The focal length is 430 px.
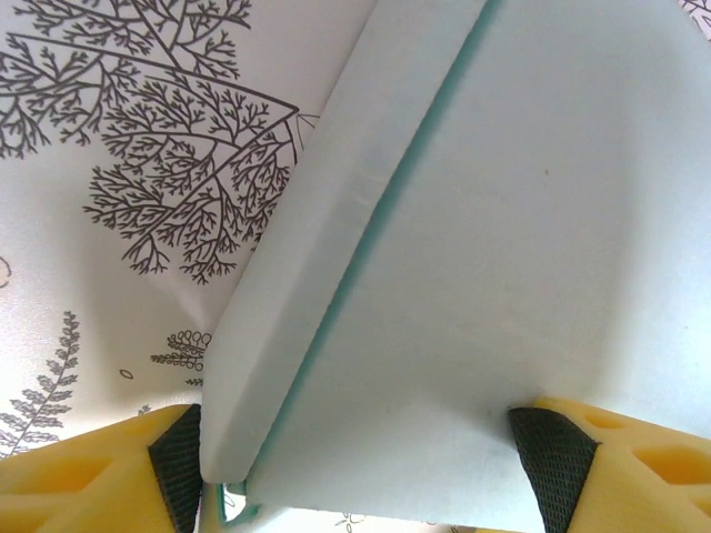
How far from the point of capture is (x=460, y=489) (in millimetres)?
105

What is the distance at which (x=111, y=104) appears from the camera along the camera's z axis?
0.080 meters

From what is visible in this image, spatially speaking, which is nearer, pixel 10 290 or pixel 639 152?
pixel 10 290

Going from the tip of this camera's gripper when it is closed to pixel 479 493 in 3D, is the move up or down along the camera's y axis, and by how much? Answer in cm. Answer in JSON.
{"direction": "down", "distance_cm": 2.3}

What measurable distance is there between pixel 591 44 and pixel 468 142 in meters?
0.042

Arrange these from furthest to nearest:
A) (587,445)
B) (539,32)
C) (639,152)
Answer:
(639,152) > (539,32) > (587,445)

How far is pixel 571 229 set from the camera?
0.346 feet

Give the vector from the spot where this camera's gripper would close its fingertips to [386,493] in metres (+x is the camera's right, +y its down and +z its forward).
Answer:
(0.004, 0.016, 0.002)

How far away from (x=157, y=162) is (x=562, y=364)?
108 millimetres

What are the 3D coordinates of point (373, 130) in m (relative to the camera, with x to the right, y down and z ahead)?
(0.003, -0.024, 0.077)

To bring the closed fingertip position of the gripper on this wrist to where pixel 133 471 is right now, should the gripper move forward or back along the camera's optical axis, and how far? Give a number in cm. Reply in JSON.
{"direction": "back", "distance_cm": 2.8}

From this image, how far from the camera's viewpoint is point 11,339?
0.287 ft

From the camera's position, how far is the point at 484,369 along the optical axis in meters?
0.101

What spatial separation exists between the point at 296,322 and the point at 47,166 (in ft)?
0.181

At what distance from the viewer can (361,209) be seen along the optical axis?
7.9 cm

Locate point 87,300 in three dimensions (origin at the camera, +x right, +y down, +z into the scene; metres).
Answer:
(-0.057, 0.007, 0.090)

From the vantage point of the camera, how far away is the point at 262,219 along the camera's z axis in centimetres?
9.7

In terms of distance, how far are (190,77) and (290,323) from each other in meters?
0.052

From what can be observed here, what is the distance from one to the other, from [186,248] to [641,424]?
96mm

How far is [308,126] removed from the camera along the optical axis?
0.094m

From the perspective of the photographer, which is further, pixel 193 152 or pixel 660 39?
pixel 660 39

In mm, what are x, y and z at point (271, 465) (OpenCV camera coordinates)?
(-17, 38, 83)

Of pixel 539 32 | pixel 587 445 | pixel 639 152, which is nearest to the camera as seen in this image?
pixel 587 445

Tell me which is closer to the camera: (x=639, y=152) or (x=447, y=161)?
(x=447, y=161)

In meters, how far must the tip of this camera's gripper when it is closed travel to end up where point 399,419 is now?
0.007

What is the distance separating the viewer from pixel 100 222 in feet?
0.283

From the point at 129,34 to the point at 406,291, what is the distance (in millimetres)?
71
